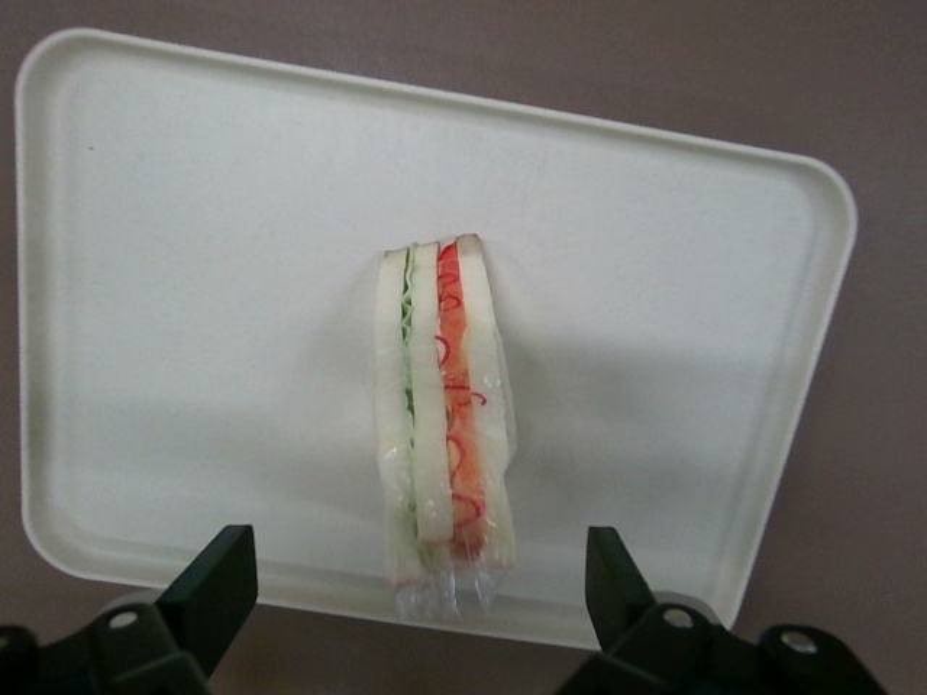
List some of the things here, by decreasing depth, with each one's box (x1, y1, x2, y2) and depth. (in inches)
1. white tray: [16, 30, 856, 646], 10.4 in
2. wrapped sandwich: [375, 235, 516, 615], 8.0 in

